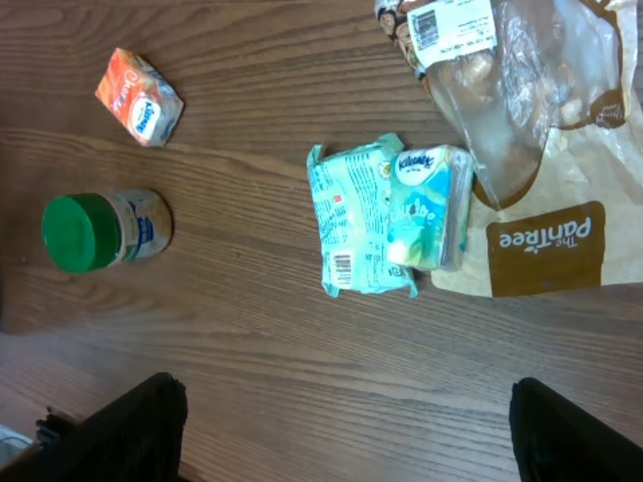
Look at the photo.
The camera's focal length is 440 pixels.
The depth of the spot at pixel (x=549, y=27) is 24.1 cm.
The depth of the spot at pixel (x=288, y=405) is 41.1 cm.
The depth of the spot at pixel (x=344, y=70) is 32.7 cm.
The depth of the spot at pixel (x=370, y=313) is 35.3 cm.
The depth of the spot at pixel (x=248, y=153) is 38.1 cm.
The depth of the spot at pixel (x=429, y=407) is 34.4 cm.
